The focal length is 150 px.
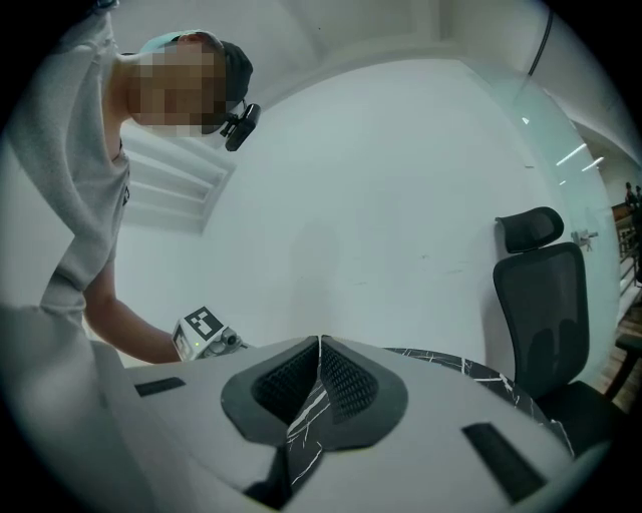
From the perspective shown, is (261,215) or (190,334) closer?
(190,334)

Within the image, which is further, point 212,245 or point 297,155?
point 212,245

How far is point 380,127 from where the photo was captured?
0.616 metres

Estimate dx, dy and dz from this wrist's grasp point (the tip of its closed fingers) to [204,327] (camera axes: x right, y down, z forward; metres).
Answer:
(-0.181, 0.059, 0.091)

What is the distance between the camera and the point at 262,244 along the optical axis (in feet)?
2.800

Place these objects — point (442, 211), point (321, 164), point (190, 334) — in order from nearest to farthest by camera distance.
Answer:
point (190, 334)
point (442, 211)
point (321, 164)

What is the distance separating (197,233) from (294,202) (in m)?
1.056

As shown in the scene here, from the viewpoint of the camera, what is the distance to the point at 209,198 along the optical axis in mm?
1152

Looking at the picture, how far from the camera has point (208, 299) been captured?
1074mm

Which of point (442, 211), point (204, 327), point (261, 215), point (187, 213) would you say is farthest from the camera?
point (187, 213)

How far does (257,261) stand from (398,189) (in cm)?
83.2

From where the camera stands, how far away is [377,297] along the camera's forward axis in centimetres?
60.5

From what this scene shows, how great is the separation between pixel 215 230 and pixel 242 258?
1.409 feet

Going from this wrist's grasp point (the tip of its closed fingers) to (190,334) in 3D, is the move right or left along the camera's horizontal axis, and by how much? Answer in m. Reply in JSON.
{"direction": "left", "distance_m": 0.186}

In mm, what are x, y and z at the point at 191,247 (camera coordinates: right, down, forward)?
(-1137, -92, 1097)

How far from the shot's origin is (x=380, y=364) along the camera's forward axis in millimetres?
66

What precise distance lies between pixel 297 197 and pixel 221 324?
0.706m

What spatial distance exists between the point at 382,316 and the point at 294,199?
2.359ft

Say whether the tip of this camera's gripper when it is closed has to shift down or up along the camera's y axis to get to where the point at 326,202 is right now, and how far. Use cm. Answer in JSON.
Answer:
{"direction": "up", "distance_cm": 32.4}

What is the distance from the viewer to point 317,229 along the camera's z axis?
2.374 ft

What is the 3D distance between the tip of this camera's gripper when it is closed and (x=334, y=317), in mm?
609

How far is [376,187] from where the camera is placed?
623mm

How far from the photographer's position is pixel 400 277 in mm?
573

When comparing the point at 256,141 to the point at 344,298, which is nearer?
the point at 344,298

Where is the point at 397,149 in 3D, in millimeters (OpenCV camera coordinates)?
(372, -521, 585)

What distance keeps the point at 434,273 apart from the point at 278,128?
4.302ft

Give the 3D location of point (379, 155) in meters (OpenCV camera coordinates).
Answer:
(0.287, -0.495, 0.619)
